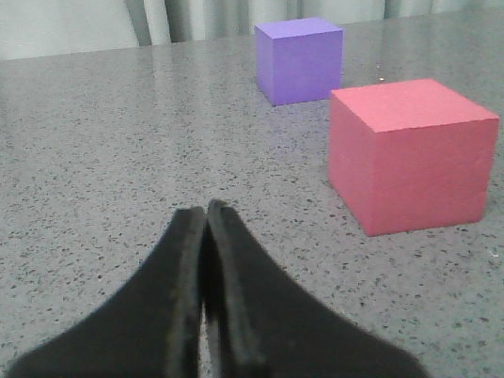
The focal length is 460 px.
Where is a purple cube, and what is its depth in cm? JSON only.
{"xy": [298, 51], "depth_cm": 38.3}
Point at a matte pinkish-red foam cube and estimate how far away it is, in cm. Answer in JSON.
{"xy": [411, 143], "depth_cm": 21.5}
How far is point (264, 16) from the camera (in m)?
0.65
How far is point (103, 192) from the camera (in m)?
0.30
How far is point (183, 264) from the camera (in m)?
0.09
